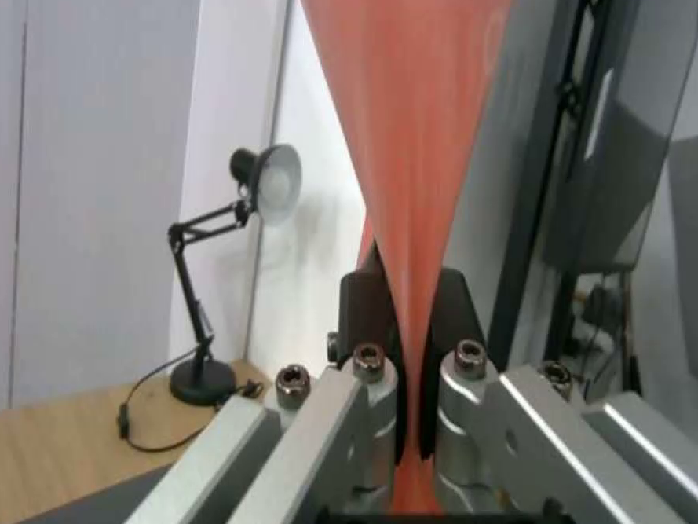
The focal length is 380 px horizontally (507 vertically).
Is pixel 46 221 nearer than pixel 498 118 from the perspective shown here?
No

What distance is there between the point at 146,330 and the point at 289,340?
0.581 metres

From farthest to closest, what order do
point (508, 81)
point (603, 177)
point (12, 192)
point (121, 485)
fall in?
1. point (12, 192)
2. point (508, 81)
3. point (121, 485)
4. point (603, 177)

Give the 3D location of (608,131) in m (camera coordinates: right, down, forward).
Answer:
(0.323, -0.122, 0.463)

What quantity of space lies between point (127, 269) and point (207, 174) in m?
0.334

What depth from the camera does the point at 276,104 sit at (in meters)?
1.007

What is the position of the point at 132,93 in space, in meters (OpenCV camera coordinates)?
(-0.624, -0.364, 1.117)

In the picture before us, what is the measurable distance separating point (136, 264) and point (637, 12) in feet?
4.223

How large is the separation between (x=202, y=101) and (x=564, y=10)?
99.3 centimetres

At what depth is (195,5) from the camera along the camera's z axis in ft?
3.892

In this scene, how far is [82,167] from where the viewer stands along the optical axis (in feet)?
3.505

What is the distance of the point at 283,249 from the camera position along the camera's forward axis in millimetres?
1000

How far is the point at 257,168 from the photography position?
719 mm

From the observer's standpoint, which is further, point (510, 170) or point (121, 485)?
point (510, 170)

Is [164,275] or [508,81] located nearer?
[508,81]

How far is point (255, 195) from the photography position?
720 mm

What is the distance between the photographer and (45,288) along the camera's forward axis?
106.4 cm

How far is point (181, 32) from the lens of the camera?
3.857ft

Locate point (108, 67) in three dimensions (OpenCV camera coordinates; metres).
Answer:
(-0.660, -0.402, 1.067)

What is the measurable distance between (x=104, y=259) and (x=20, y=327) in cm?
23.2

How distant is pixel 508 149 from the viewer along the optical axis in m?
0.790

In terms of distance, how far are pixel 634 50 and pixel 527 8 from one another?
0.317 metres

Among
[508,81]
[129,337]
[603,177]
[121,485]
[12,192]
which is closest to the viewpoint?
[603,177]
